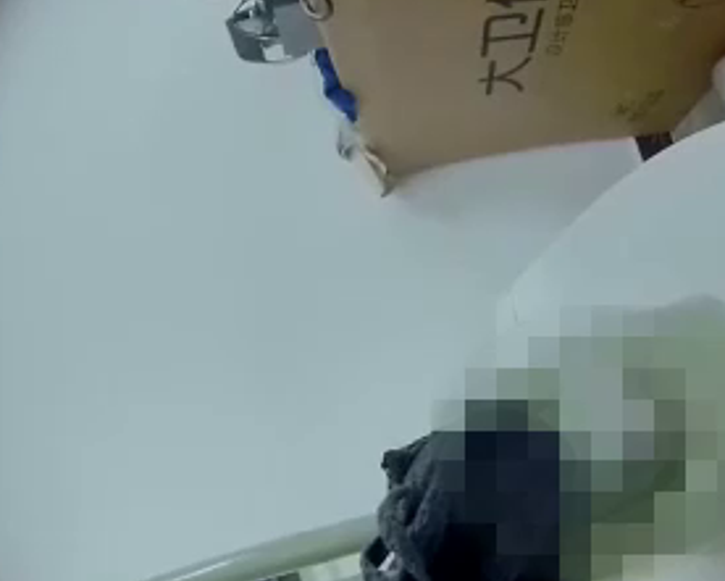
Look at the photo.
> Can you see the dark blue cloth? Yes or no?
yes
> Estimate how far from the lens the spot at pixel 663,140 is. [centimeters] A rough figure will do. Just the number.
72
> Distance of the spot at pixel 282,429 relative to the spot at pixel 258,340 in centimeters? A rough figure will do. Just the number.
19
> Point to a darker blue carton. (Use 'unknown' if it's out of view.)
unknown
